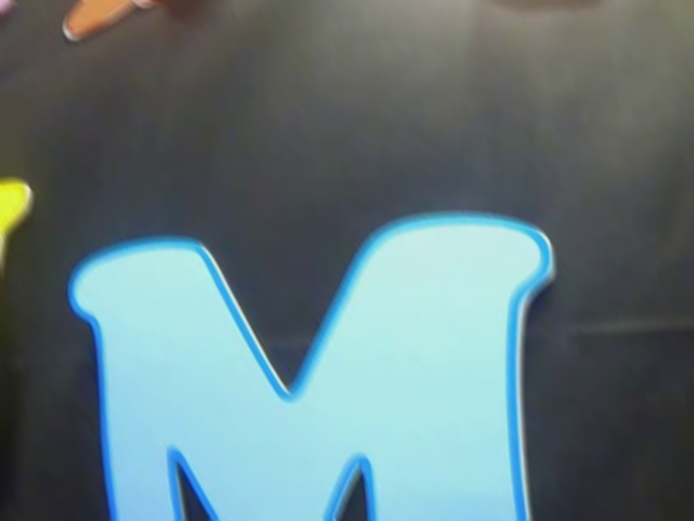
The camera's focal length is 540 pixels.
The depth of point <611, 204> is 319 mm.
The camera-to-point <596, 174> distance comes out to 327 mm.
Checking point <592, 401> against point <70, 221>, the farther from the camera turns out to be point <70, 221>.
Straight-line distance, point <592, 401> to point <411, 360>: 117 mm.
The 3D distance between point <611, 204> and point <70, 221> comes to 410 mm.
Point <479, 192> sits 336 mm from the camera.
